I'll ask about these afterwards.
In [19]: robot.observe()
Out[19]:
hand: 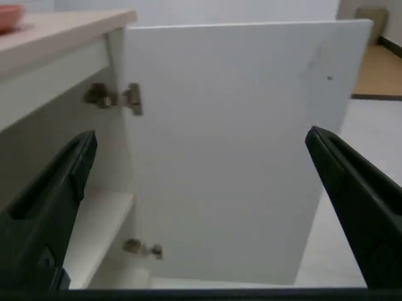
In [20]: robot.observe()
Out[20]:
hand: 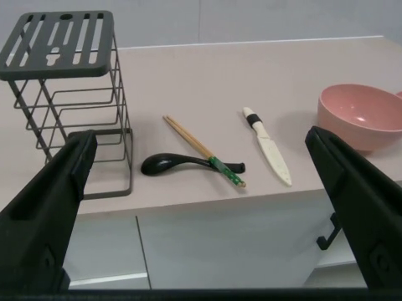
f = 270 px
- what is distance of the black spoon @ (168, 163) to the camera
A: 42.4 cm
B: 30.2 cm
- A
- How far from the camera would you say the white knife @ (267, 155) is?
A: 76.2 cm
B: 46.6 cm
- B
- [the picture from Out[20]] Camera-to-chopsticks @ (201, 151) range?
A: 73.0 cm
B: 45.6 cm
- B
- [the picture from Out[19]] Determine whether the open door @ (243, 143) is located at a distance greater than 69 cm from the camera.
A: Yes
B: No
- B
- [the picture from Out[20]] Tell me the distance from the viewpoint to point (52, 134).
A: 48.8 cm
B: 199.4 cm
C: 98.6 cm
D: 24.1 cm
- A
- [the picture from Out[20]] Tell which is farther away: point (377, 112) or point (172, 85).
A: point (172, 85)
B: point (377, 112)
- A
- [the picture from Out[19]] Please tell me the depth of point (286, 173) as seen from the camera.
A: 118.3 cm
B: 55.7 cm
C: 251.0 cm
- B
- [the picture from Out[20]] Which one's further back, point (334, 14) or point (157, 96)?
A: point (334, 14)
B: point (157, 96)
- A
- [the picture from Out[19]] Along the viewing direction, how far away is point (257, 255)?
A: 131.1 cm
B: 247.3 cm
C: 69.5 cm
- C
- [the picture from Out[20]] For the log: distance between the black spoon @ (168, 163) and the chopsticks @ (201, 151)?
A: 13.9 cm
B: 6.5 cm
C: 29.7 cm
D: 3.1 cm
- B
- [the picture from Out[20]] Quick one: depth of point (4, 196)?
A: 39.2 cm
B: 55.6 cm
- A
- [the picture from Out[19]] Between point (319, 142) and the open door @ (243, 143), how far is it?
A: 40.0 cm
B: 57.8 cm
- A
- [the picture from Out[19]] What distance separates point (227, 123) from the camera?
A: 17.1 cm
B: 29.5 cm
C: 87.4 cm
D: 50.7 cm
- D
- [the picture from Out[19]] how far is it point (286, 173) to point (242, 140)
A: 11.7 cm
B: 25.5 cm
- A
